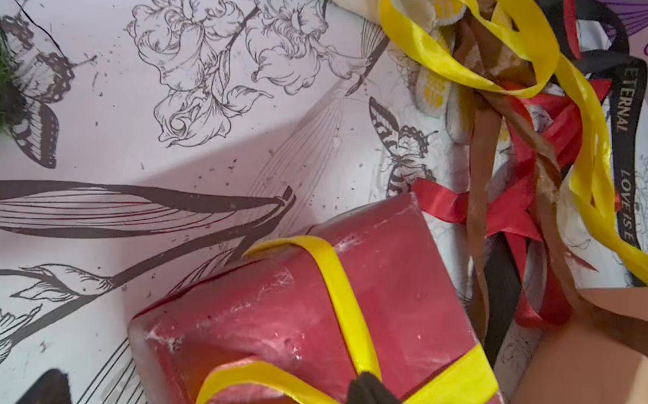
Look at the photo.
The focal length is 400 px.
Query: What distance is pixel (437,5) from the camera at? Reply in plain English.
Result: Around 0.348m.
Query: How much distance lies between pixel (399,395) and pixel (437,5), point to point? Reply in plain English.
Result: Looks like 0.283m.
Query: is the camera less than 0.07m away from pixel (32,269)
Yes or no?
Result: No.
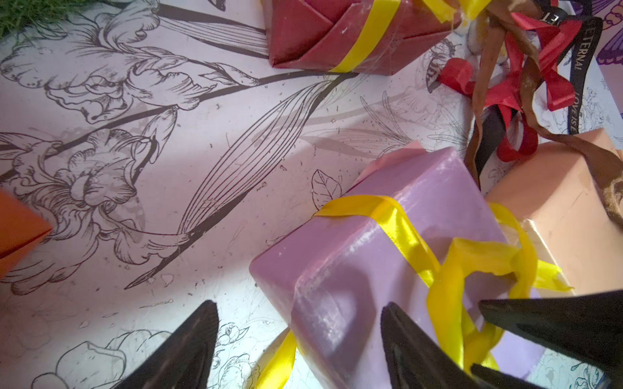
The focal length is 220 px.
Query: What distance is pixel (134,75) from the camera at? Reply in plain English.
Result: Around 0.157m.
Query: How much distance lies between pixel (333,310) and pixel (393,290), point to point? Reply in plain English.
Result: Looks like 0.033m.
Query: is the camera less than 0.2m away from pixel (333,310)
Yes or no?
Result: Yes.
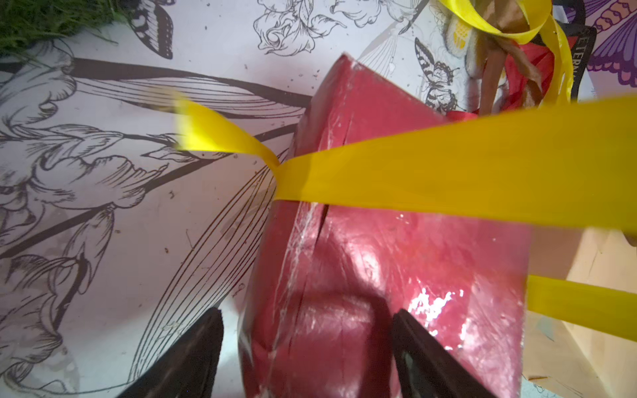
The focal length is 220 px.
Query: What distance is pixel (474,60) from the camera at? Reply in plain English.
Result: Around 0.250m.
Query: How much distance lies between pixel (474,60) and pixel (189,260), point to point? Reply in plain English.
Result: Looks like 0.334m.
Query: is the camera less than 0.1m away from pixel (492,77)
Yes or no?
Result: No.
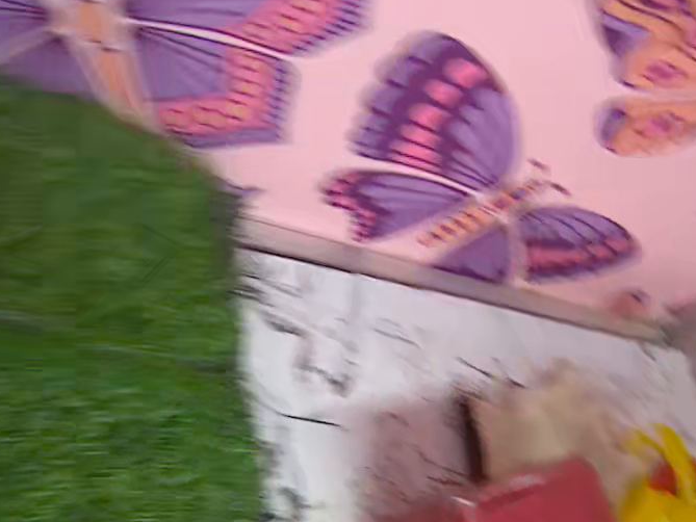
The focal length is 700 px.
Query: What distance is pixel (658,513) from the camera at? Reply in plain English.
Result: Around 0.563m.
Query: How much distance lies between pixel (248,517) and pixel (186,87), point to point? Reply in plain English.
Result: Looks like 0.223m.
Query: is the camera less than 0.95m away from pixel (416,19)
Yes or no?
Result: Yes.
